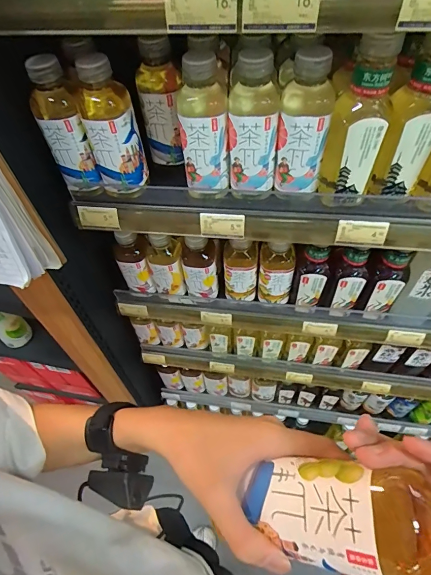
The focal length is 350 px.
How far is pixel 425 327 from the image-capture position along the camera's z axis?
678mm

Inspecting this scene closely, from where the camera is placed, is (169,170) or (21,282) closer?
(21,282)

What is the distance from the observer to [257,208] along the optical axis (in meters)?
0.508

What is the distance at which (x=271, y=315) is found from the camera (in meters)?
0.719

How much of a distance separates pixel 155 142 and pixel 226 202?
0.145 meters

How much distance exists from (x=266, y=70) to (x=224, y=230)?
0.215m

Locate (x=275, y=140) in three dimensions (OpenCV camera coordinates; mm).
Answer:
(76, -187, 442)

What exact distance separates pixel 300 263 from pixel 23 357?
2.802 ft

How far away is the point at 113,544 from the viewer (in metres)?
0.362

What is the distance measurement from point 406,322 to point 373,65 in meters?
0.471

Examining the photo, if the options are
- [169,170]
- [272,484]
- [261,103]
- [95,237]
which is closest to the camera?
[272,484]

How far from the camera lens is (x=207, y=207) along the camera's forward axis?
0.522 m

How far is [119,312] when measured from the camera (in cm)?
78.9

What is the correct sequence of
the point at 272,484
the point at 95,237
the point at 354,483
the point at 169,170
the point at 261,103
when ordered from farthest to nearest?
the point at 95,237, the point at 169,170, the point at 261,103, the point at 272,484, the point at 354,483

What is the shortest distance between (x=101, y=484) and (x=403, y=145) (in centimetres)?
50.3

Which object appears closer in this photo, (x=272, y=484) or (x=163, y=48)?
(x=272, y=484)

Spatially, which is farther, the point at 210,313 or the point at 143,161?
the point at 210,313

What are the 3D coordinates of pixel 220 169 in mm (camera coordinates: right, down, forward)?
(7, -164, 482)

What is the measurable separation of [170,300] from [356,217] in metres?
0.402

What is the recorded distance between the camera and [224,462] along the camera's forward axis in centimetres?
27.1

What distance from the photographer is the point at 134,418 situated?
13.12 inches

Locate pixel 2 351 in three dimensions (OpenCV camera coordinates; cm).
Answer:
(-62.1, 18.6, 101.1)

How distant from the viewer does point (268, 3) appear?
303 millimetres
